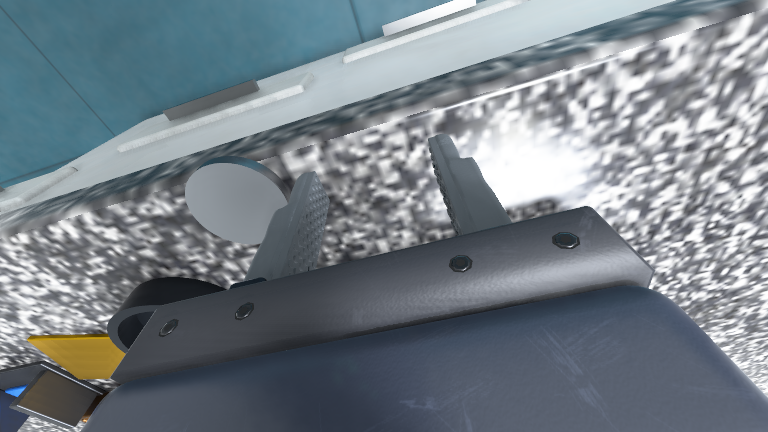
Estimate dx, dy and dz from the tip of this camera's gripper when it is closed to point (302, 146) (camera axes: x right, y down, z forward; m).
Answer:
(-0.050, -0.023, 0.042)

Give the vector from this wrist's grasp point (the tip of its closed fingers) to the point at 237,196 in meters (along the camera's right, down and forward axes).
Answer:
(-0.096, 0.010, 0.050)

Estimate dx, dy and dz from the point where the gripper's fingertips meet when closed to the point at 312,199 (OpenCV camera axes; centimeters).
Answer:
(-2.9, 1.6, -1.7)

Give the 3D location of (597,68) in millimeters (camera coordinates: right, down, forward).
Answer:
(123, -85, 171)

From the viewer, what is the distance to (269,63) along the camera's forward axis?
3.242 feet

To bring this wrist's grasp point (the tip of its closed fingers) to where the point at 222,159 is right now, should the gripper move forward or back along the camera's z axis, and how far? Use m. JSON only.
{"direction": "forward", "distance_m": 0.039}

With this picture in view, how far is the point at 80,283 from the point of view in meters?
0.268

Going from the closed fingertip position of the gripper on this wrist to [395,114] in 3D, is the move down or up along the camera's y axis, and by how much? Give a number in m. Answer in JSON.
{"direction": "up", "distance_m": 0.041}

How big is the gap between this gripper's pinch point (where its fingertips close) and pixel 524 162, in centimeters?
11.5

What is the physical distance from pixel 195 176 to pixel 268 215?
0.052 metres

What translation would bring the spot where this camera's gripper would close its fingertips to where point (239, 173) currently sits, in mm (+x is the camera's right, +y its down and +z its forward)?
(-90, -4, 40)

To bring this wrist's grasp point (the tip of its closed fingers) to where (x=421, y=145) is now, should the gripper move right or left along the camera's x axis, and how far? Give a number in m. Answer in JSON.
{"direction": "right", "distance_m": 0.029}

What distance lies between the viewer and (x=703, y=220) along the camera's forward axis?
242 millimetres

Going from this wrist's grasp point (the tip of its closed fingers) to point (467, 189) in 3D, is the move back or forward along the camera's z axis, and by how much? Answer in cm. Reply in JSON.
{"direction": "back", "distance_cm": 5.3}

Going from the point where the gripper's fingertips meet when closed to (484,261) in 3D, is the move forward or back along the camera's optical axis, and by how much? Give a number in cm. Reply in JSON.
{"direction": "back", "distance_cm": 9.4}

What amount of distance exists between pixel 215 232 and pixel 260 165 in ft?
0.223

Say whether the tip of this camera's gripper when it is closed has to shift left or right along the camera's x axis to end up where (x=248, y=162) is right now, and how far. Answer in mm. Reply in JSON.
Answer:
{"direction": "left", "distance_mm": 85}

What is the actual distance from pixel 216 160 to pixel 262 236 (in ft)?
0.210

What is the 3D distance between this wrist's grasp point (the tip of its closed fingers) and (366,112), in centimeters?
6.4

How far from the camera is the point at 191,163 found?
0.226 metres
